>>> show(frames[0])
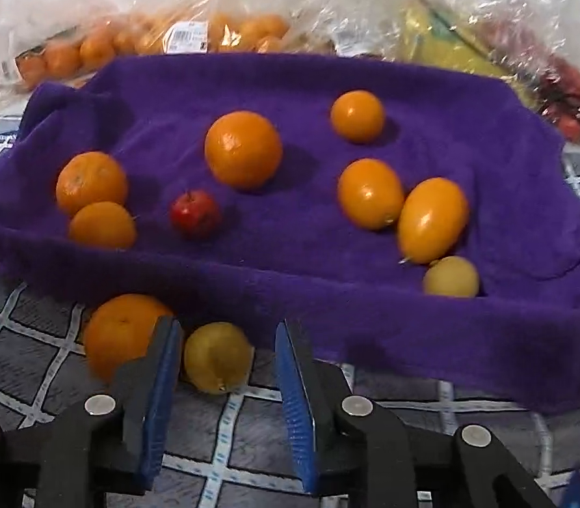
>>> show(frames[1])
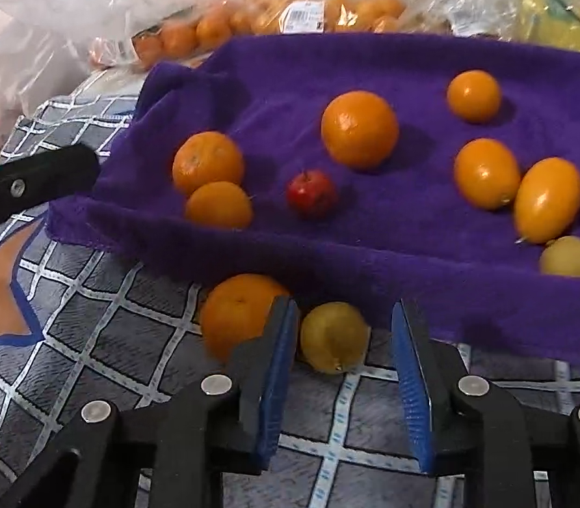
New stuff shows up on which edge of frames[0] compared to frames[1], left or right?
Right.
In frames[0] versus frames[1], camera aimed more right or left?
Right.
